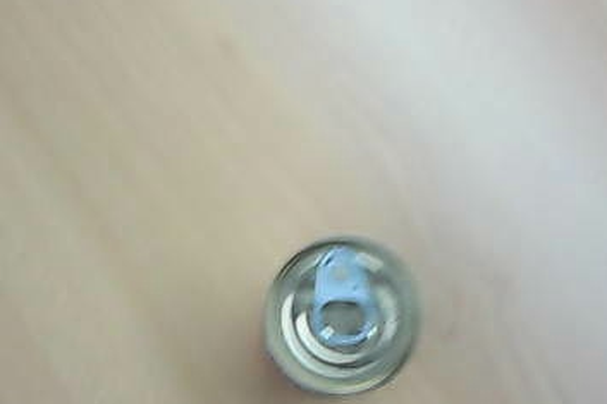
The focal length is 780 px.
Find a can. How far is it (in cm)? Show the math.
Location: (339, 301)
Edge pixels: (342, 238), (342, 394)
Apparent size = 394 - 238 = 156 px
Physical size ≈ 5.4 cm
Distance = focal length · physical size / apparent size = 780 · 5.4 / 156 = 27.0 cm
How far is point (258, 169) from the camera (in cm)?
35.6
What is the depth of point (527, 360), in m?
0.344
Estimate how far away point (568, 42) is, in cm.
38.2
